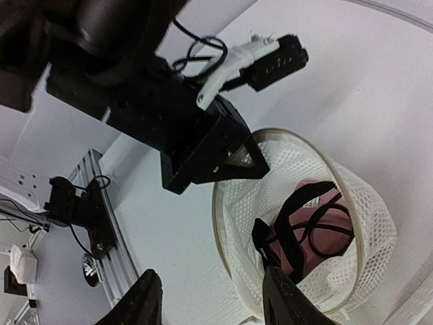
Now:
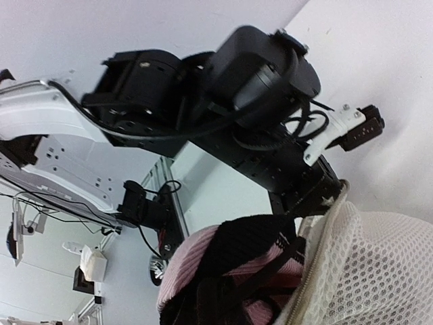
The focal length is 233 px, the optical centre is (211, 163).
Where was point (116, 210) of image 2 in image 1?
[43, 209]
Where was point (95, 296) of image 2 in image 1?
[29, 300]
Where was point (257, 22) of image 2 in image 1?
[199, 17]
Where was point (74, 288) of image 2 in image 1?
[5, 291]
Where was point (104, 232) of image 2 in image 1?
[32, 230]
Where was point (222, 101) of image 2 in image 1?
moved
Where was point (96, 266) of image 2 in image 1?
[27, 267]
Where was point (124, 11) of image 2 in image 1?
out of view
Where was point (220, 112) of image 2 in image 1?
moved
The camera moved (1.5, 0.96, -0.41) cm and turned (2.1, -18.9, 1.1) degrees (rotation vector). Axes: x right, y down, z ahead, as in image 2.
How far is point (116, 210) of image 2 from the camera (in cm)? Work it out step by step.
Same point in image 1: (43, 209)
Lens distortion: too large to triangulate
Depth by eye ≈ 41.3 cm
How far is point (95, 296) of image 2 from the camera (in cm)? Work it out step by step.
Same point in image 1: (29, 300)
Lens distortion: too large to triangulate
Depth by eye ≈ 64.6 cm
